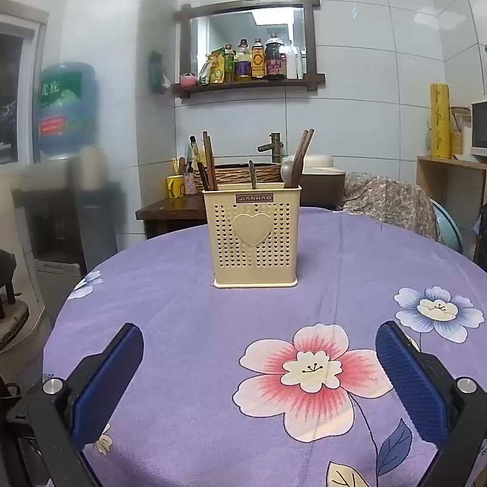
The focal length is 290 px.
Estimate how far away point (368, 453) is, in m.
0.171
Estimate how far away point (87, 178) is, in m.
0.931
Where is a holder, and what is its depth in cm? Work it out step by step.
Location: (254, 238)
Opposite edges: (209, 236), (297, 234)
Span in pixels = sqrt((297 - 209)**2 + (236 - 234)**2) = 88 px
Actual span ~ 13.1 cm
Depth = focal length * actual span / span in pixels = 290 * 13.1 / 88 = 43.2 cm
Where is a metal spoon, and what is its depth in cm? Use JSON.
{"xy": [289, 170], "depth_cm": 44.6}
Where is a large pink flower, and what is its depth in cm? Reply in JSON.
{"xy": [309, 369], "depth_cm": 27.7}
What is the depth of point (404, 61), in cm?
116.4
